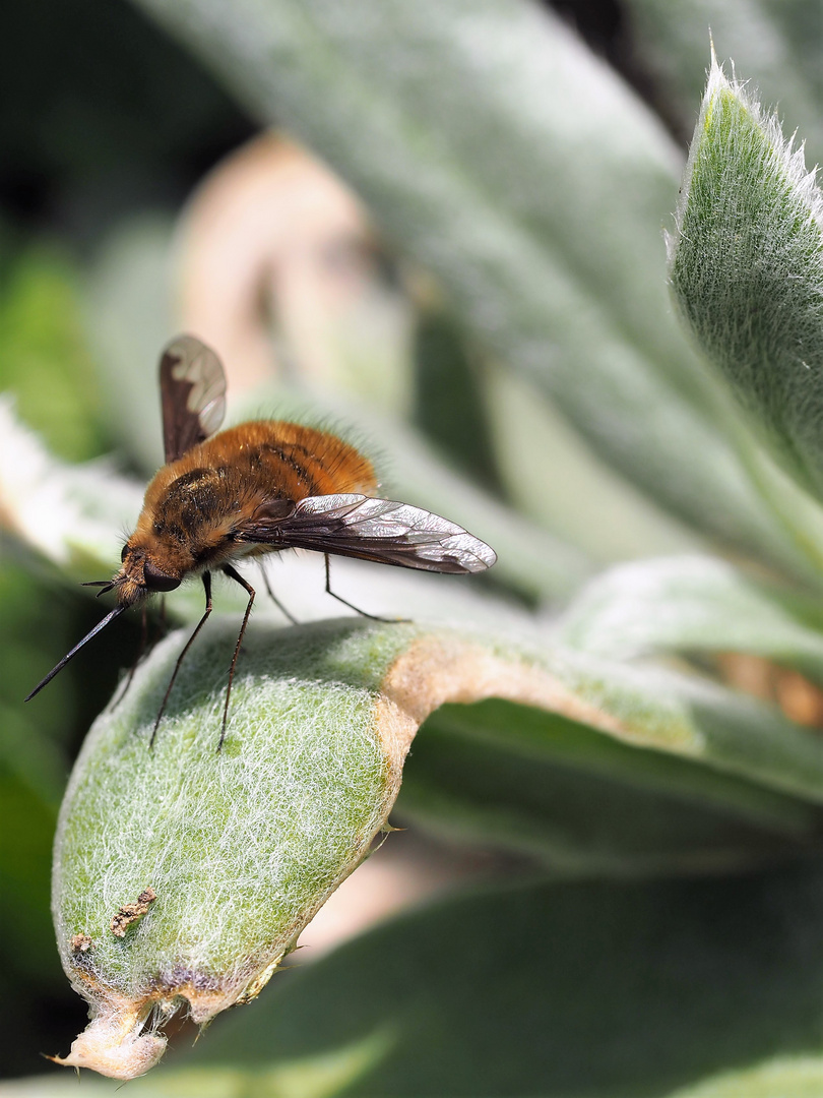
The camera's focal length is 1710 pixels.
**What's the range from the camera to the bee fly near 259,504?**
0.070 meters

